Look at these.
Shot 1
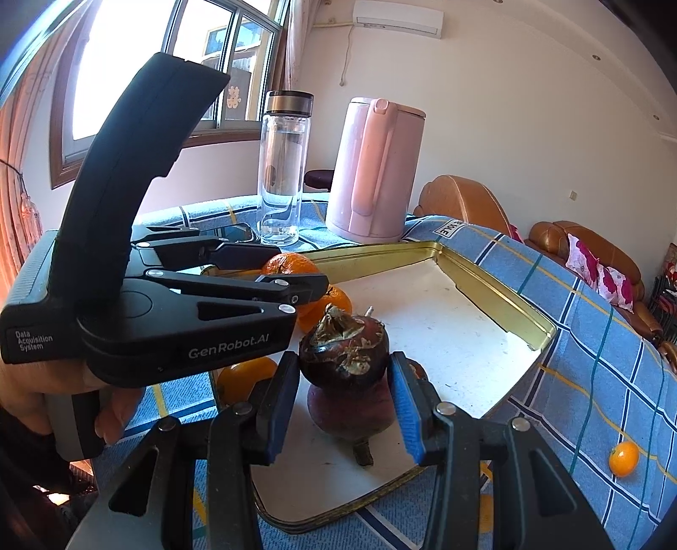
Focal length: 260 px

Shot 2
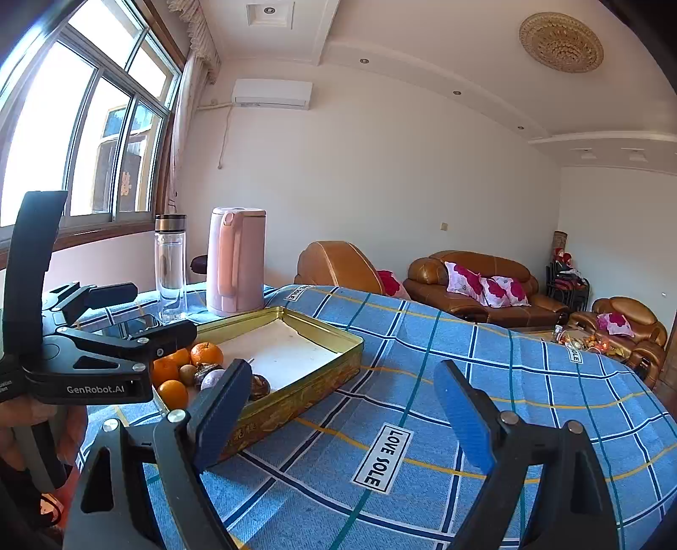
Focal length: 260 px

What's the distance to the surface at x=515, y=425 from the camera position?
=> 0.070 metres.
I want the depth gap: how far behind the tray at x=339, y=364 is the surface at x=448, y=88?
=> 1.871 metres.
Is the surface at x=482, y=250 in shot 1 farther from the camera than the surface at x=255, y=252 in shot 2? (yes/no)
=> No.
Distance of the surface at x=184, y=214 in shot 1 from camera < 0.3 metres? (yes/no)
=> No.
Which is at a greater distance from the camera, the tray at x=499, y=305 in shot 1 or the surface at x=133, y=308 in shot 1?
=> The tray at x=499, y=305 in shot 1.
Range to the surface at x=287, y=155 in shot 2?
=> 2.324 metres.
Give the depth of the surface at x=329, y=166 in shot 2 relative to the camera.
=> 2.439 metres.
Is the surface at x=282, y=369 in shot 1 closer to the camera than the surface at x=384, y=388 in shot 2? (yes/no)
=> Yes.
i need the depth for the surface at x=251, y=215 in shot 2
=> 0.491 metres.
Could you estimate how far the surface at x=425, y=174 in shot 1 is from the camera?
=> 2.166 metres.
